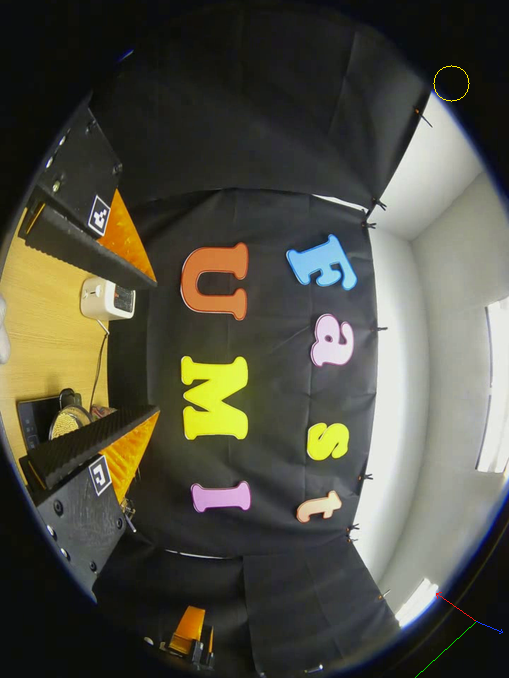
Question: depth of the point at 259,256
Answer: 86.7 centimetres

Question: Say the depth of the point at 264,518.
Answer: 84.3 centimetres

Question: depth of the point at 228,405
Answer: 84.8 centimetres

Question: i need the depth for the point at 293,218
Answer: 87.9 centimetres

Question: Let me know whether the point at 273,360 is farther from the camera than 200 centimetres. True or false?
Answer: false

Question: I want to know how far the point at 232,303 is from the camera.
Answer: 85.2 centimetres

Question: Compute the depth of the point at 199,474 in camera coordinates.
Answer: 82.6 centimetres

